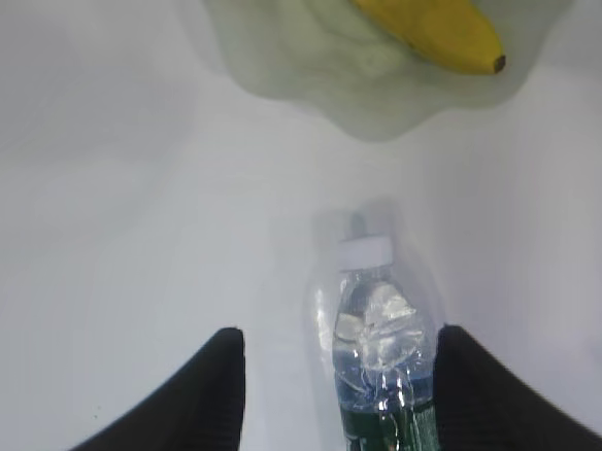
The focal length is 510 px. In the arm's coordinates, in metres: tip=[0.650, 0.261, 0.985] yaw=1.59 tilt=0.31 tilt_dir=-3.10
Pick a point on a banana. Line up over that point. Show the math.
Banana: pixel (447, 31)
Spot straight below the gripper: (338, 262)
Offset right in the picture ≈ 0.056 m
Offset up in the picture ≈ 0.129 m
Picture right, in the arm's axes = (cos(yaw), sin(yaw)) = (cos(1.59), sin(1.59)) = (-0.019, 1.000)
Picture up, in the arm's axes = (-sin(yaw), cos(yaw)) = (-1.000, -0.019)
Move = offset right × picture right + offset up × picture up = 0.056 × (-0.019, 1.000) + 0.129 × (-1.000, -0.019) = (-0.130, 0.054) m
Goal = tip + move = (0.650, 0.261) + (-0.130, 0.054) = (0.520, 0.315) m
Distance to move = √((-0.130)² + 0.054²) = 0.141 m
Lined up to begin with (within 0.02 m)? 0.141 ≥ 0.02, so no
